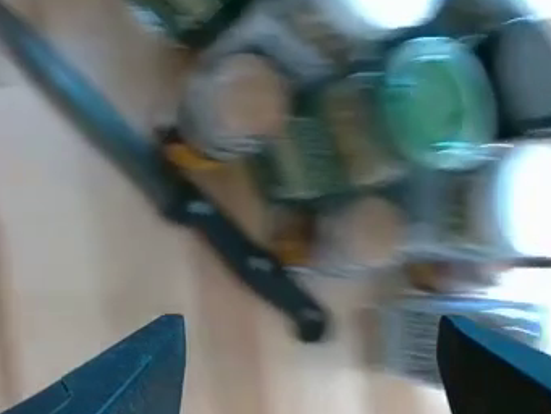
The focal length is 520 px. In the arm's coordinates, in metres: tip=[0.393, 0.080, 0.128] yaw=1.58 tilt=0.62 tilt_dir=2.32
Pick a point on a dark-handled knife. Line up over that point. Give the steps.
Dark-handled knife: at (170, 190)
Spot straight below the gripper: (142, 297)
Offset right in the image ≈ 0.010 m
Offset up in the image ≈ 0.049 m
Image right, in the arm's axes = (cos(yaw), sin(yaw)) = (cos(1.58), sin(1.58)) = (-0.009, 1.000)
Image up, in the arm's axes = (-sin(yaw), cos(yaw)) = (-1.000, -0.009)
Move = offset right × image right + offset up × image up = 0.010 × (-0.009, 1.000) + 0.049 × (-1.000, -0.009) = (-0.049, 0.010) m
Target = tip + move = (0.393, 0.080) + (-0.049, 0.010) = (0.344, 0.090) m
Distance to move = √((-0.049)² + 0.010²) = 0.050 m
Lined up before the move (within 0.02 m)? 0.050 ≥ 0.02, so no
